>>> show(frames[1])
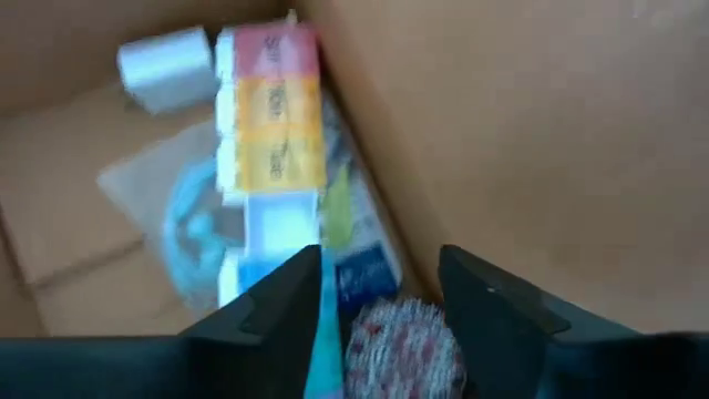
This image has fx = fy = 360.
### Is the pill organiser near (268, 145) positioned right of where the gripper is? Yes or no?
No

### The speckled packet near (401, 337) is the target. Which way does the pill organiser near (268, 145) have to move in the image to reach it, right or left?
right

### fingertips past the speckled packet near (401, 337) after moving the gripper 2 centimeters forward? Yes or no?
No

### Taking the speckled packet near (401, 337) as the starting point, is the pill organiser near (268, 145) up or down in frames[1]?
up

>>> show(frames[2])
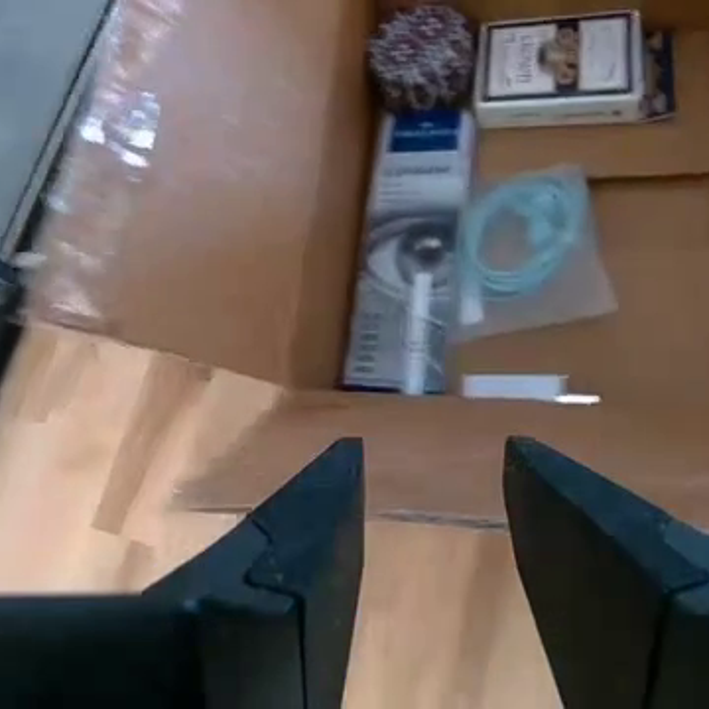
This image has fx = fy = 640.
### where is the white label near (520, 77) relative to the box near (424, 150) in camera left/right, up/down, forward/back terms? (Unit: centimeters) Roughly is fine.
5 right, then 4 up, then 0 back

